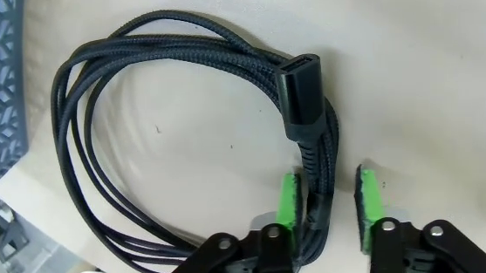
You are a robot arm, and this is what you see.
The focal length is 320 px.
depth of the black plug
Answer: 0.118m
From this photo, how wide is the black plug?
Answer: 0.018m
